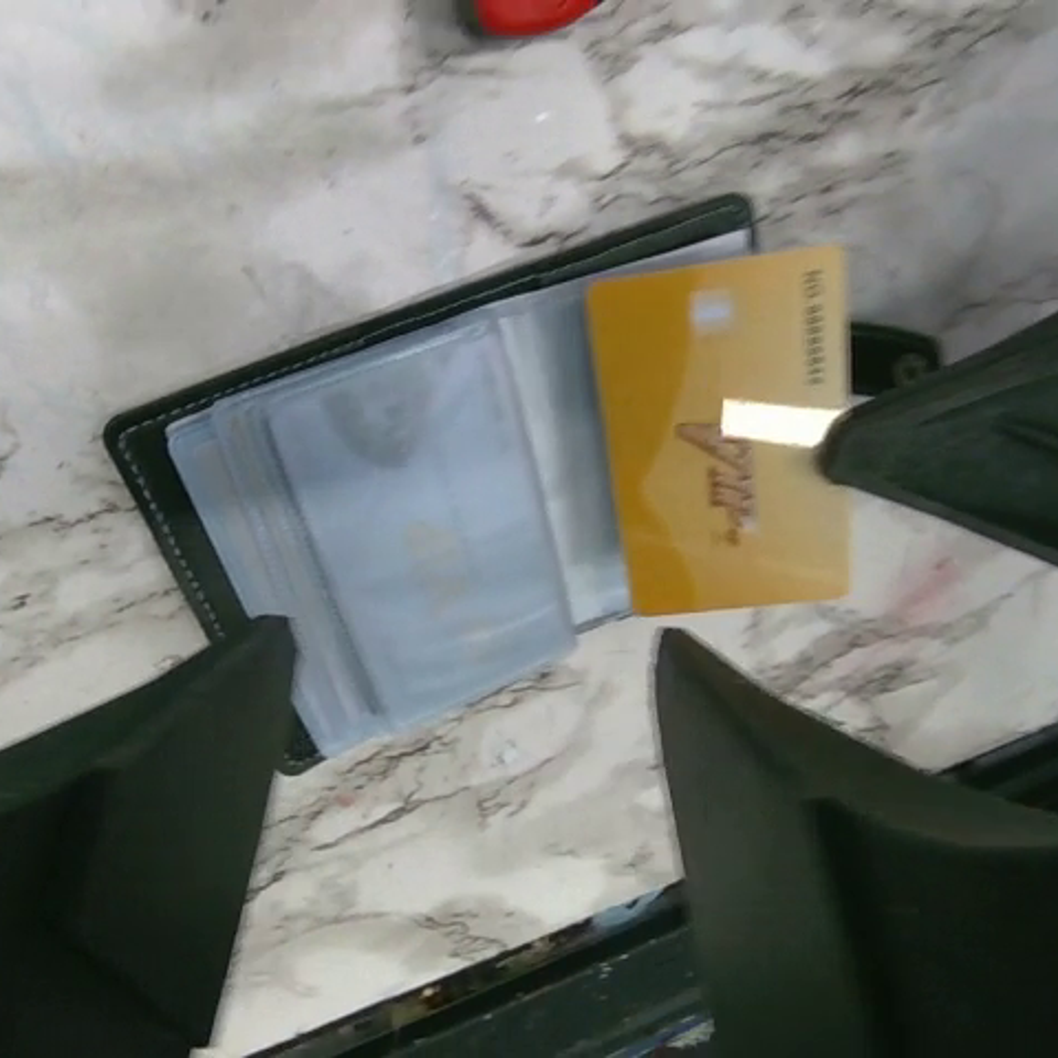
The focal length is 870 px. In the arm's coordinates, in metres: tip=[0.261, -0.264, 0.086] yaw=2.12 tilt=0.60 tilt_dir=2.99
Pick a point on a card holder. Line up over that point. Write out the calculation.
Card holder: at (292, 408)
Going straight down, the gripper lands at: (370, 525)
Error right in the picture: about -0.015 m
Error up in the picture: about 0.029 m
Picture right, in the arm's axes = (cos(yaw), sin(yaw)) = (cos(2.12), sin(2.12)) = (-0.522, 0.853)
Picture up, in the arm's axes = (-sin(yaw), cos(yaw)) = (-0.853, -0.522)
Move = error right * picture right + error up * picture up = -0.015 * (-0.522, 0.853) + 0.029 * (-0.853, -0.522) = (-0.017, -0.028) m
New position = tip + move = (0.261, -0.264) + (-0.017, -0.028) = (0.244, -0.292) m
Distance to move = sqrt((-0.017)^2 + (-0.028)^2) = 0.033 m
Lined up already (within 0.02 m)? 0.033 >= 0.02, so no
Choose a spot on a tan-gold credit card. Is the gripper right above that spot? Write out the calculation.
Tan-gold credit card: at (719, 358)
Going straight down, the gripper lands at: (370, 525)
Error right in the picture: about 0.075 m
Error up in the picture: about 0.036 m
Picture right, in the arm's axes = (cos(yaw), sin(yaw)) = (cos(2.12), sin(2.12)) = (-0.522, 0.853)
Picture up, in the arm's axes = (-sin(yaw), cos(yaw)) = (-0.853, -0.522)
Move = error right * picture right + error up * picture up = 0.075 * (-0.522, 0.853) + 0.036 * (-0.853, -0.522) = (-0.070, 0.045) m
New position = tip + move = (0.261, -0.264) + (-0.070, 0.045) = (0.191, -0.219) m
Distance to move = sqrt((-0.070)^2 + 0.045^2) = 0.083 m
Lined up (within 0.02 m)? 0.083 >= 0.02, so no
